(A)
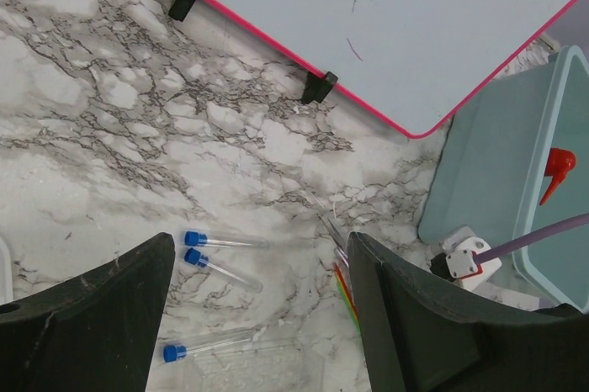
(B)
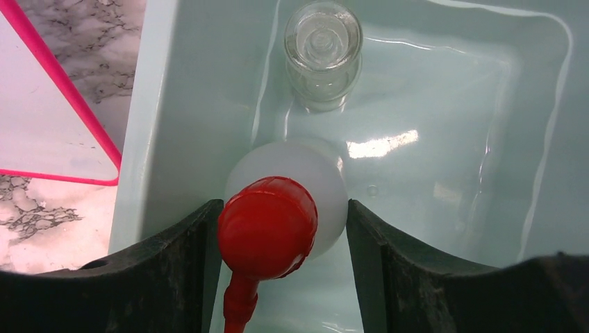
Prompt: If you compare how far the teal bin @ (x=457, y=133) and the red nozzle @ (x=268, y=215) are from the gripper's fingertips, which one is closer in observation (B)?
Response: red nozzle

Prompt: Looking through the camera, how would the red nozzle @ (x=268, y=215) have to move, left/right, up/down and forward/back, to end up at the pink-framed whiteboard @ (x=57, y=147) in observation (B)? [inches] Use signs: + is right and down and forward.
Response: [-6, -1, 4]

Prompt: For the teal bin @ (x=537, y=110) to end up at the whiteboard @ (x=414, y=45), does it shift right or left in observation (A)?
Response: left

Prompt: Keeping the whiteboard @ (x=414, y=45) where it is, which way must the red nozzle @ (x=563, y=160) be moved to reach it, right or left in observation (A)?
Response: left

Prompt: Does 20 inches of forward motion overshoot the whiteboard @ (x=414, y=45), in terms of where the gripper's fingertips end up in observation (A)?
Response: yep

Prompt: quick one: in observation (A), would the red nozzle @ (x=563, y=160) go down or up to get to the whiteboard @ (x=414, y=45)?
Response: up

